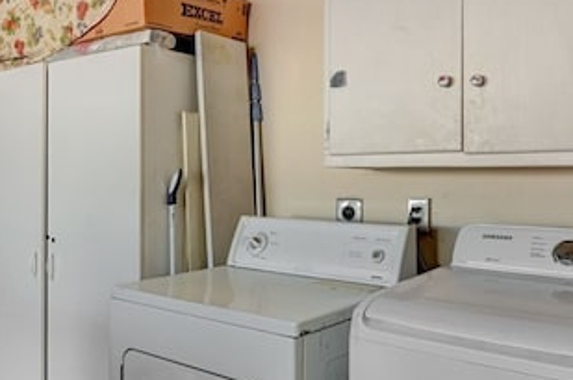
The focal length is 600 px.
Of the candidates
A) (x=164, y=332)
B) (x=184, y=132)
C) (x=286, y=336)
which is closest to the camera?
(x=286, y=336)

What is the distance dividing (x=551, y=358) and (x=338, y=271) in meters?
0.86

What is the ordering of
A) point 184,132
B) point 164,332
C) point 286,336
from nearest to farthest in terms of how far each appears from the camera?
point 286,336 < point 164,332 < point 184,132

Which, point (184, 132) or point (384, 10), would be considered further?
point (184, 132)

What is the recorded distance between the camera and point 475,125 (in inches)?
66.7

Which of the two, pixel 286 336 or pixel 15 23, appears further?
pixel 15 23

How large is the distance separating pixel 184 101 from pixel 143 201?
1.36ft

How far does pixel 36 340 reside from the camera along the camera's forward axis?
246 cm

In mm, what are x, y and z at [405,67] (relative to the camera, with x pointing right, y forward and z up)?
(359, 1818, 370)

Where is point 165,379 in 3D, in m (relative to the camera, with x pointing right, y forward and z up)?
(-0.34, 1.67, -0.53)

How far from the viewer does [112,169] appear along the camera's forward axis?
2.15m

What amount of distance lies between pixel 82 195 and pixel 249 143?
2.21 feet

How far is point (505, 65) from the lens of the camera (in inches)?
64.7

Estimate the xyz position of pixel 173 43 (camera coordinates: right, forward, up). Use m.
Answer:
(-0.41, 2.19, 0.53)

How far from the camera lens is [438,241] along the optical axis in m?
2.03

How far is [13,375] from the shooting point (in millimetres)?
2567

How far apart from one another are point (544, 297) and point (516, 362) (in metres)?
0.34

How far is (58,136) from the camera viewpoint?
2330mm

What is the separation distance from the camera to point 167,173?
7.09 ft

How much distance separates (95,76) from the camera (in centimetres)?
220

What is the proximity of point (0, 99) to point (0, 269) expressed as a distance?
28.8 inches

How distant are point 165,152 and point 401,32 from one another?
3.00 feet

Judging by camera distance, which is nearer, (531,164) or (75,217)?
(531,164)
